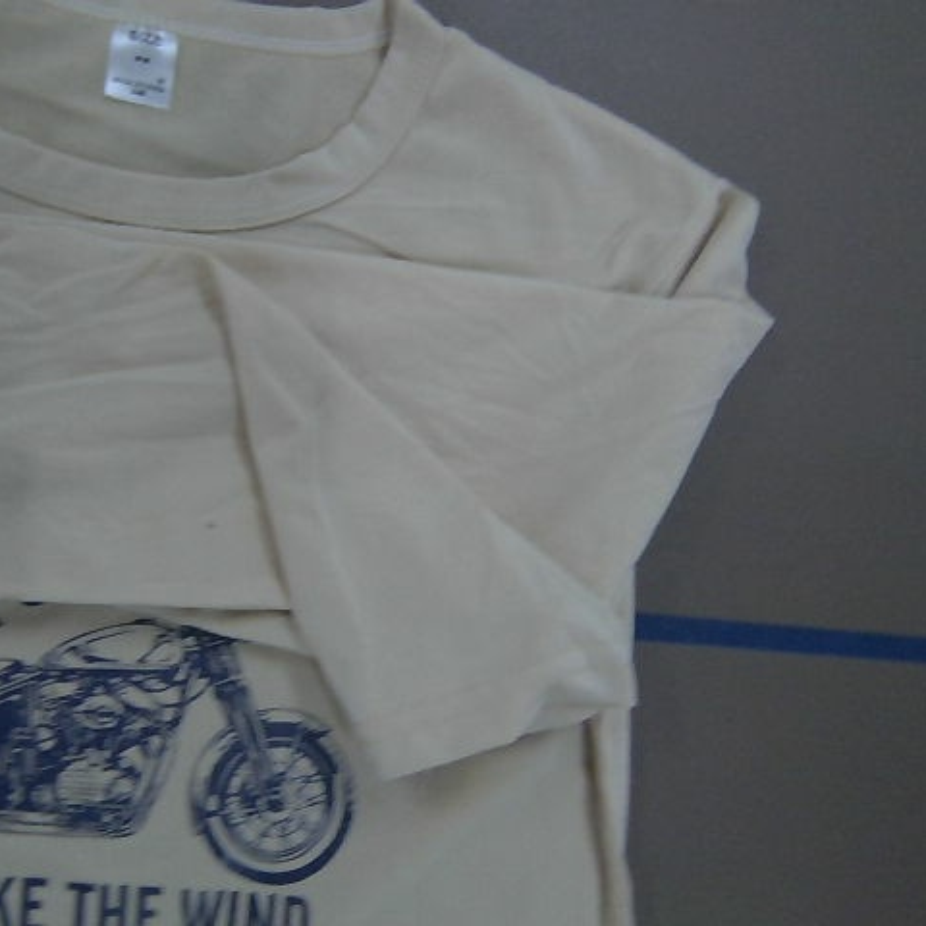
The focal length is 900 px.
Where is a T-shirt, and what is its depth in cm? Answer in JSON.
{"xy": [251, 367], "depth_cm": 29.9}
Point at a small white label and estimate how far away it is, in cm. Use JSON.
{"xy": [143, 53], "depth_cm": 29.8}
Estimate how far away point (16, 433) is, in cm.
28.6
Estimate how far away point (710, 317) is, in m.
0.329
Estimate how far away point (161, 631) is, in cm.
28.9
